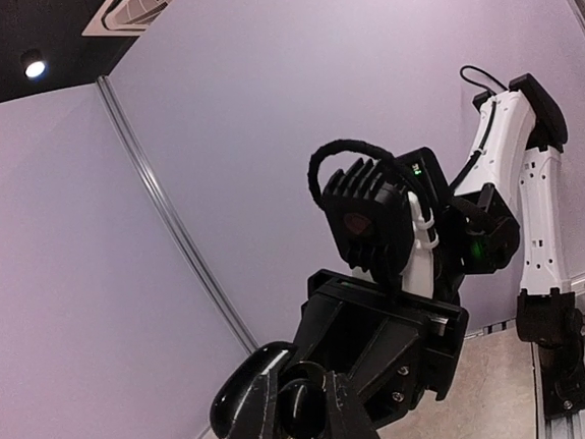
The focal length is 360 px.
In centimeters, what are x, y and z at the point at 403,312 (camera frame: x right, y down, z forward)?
(5.7, 4.8, 17.7)

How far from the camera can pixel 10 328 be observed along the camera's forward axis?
20.94 inches

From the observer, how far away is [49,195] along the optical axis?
689 millimetres

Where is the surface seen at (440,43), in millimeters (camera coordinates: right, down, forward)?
(247, -293, 517)

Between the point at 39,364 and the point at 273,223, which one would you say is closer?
the point at 39,364

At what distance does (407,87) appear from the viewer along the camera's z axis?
0.571 metres

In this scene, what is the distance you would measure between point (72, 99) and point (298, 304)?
31.51 inches

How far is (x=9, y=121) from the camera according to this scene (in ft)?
2.100

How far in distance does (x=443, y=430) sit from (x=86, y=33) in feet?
10.171

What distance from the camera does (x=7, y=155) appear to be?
623mm

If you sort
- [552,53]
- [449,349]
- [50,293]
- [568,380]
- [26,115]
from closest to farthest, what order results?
[449,349], [568,380], [552,53], [50,293], [26,115]

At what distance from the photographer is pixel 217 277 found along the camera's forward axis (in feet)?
3.127

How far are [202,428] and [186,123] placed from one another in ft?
2.468

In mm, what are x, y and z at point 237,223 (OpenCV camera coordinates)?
(-131, 10, 851)

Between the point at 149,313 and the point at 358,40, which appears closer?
the point at 358,40

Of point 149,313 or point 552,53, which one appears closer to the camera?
point 552,53

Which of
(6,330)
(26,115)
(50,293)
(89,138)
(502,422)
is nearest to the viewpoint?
(502,422)

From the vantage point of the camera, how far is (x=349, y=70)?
23.84 inches

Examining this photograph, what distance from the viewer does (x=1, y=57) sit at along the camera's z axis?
200.8 cm

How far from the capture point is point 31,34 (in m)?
1.998

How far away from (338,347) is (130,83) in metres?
0.912

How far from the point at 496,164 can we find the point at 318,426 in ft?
1.092

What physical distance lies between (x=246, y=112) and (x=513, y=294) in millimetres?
656
